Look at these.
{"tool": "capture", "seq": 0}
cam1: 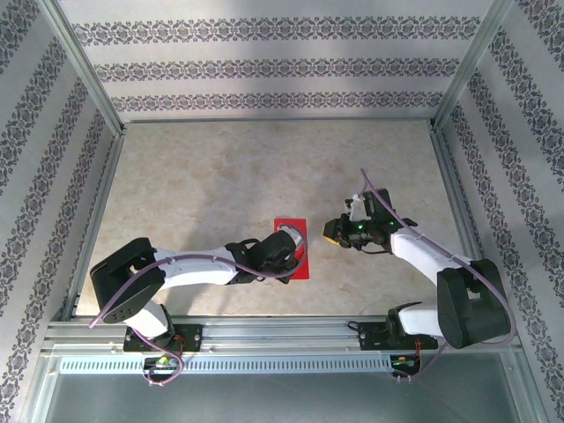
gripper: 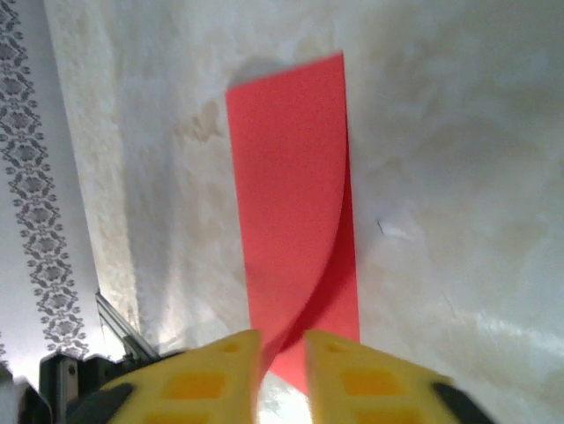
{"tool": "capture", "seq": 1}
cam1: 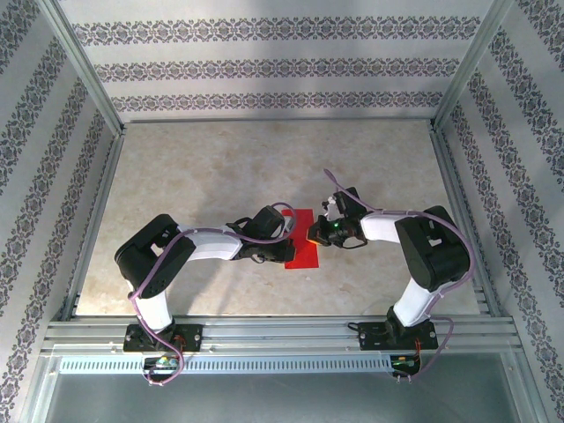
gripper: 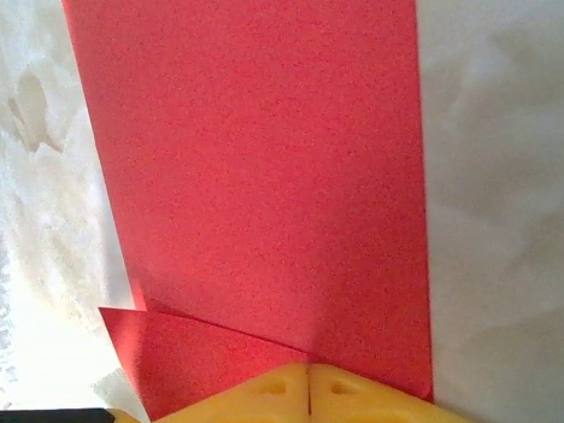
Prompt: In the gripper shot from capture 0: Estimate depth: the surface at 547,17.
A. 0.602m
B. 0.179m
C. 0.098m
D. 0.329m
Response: C

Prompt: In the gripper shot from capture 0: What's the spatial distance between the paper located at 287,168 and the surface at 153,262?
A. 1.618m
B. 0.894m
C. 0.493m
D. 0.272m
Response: D

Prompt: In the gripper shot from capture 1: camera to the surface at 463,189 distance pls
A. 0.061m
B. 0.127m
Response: A

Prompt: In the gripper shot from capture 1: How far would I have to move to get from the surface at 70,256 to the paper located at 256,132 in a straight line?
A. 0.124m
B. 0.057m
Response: A

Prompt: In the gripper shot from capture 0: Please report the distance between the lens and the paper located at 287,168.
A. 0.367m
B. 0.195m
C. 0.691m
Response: B

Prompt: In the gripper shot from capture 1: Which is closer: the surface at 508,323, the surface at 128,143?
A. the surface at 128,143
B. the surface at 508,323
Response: B

